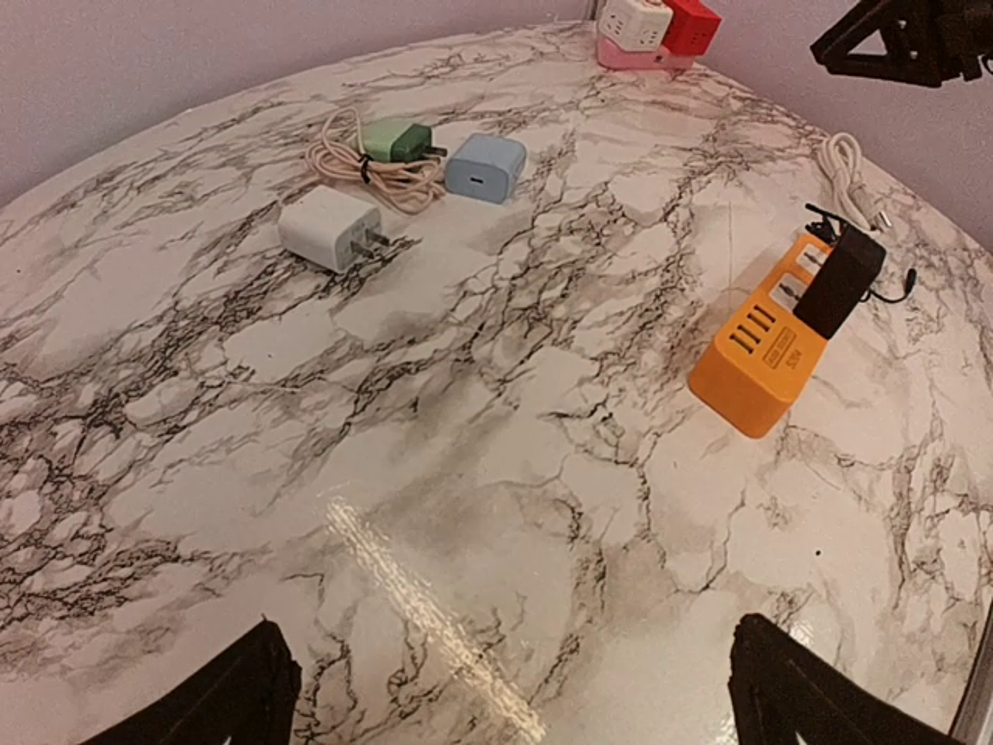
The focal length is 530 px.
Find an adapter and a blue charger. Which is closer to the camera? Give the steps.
Adapter: pixel (329, 228), depth ~ 25.2 cm
Blue charger: pixel (484, 169), depth ~ 30.6 cm
Comparison: 25.2 < 30.6
Answer: adapter
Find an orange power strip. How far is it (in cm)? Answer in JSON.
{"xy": [756, 365], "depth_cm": 21.9}
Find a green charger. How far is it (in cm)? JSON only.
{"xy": [391, 140], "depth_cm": 31.2}
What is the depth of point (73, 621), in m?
0.145
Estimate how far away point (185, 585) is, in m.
0.164
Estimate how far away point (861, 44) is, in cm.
43.6
